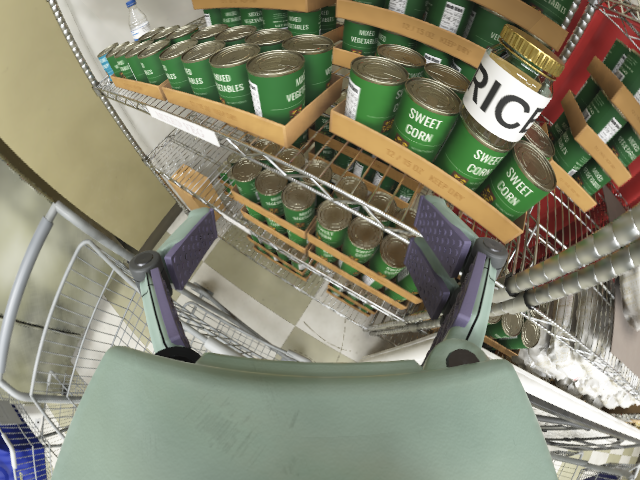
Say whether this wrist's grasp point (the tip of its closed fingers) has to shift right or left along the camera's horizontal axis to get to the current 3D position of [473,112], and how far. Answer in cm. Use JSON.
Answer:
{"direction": "right", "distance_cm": 16.0}

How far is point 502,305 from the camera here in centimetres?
30.7

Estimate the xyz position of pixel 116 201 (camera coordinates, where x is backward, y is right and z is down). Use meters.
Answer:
(-0.954, -1.018, -0.193)

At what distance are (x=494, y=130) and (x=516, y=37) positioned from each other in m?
0.100

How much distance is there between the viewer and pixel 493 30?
222mm

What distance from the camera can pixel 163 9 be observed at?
0.576 m

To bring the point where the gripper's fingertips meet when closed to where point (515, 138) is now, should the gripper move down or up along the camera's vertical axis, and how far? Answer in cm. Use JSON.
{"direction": "up", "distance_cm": 10.0}

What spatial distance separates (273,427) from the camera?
0.091ft

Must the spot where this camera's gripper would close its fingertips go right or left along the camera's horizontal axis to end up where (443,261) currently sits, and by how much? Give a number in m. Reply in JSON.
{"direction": "right", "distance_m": 0.057}

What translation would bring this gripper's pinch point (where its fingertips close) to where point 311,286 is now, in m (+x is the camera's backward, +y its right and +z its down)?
(-1.184, -0.042, 0.252)

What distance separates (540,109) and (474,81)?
7.3cm

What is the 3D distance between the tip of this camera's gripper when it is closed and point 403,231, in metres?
0.209

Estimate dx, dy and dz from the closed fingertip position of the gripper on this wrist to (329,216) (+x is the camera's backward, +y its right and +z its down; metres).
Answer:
(-0.393, 0.023, -0.044)

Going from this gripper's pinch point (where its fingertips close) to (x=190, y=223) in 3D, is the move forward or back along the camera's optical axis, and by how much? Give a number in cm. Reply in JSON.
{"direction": "back", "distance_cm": 2.0}

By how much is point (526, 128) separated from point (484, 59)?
0.265 feet

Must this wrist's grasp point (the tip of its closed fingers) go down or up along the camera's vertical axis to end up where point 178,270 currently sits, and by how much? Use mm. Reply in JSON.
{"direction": "down", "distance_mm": 18}

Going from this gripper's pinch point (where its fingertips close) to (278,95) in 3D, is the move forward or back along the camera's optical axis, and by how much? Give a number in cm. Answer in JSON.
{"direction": "forward", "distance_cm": 14.4}

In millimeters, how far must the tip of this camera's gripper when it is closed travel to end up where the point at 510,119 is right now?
219

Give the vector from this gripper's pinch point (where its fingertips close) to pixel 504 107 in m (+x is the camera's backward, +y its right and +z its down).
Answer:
(-0.035, 0.175, -0.118)

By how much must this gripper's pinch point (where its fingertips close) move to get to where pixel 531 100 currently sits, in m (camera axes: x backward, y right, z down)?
(-0.012, 0.193, -0.120)
